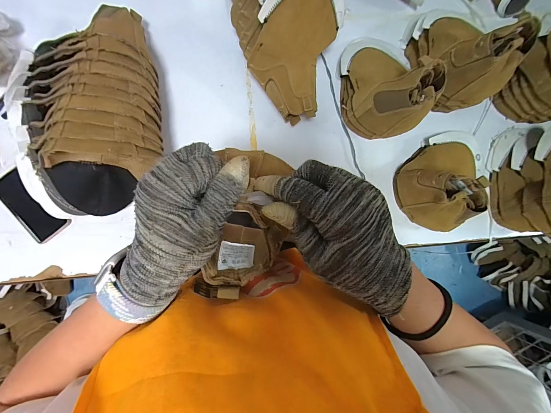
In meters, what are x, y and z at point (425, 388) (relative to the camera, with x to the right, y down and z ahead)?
(0.106, 0.129, 0.185)

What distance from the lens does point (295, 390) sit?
0.562 ft

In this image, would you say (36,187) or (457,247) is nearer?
(36,187)

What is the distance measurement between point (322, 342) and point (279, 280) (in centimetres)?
7.8

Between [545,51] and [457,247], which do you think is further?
[457,247]

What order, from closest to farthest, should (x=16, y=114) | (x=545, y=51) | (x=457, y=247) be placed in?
(x=16, y=114) < (x=545, y=51) < (x=457, y=247)

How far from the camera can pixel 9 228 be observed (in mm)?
570

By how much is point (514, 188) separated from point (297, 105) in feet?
1.829

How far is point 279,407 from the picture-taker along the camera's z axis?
0.534ft

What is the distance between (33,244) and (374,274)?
702 mm

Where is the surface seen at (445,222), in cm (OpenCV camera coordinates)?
(35.7, 3.3, 55.0)

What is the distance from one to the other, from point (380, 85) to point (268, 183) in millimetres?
443

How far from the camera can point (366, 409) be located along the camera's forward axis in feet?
0.526

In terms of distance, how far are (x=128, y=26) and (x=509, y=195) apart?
916 millimetres

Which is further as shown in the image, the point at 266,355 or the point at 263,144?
the point at 263,144

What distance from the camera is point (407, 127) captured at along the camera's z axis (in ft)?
1.833

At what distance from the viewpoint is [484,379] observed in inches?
8.63

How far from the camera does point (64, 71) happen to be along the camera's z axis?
1.430ft

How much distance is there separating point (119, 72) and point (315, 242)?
1.562ft

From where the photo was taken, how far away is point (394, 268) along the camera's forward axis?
0.689 ft

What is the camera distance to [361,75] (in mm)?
566

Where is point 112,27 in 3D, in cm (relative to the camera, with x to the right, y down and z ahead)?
(-29.8, -32.9, 48.2)

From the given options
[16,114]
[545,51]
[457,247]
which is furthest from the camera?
[457,247]
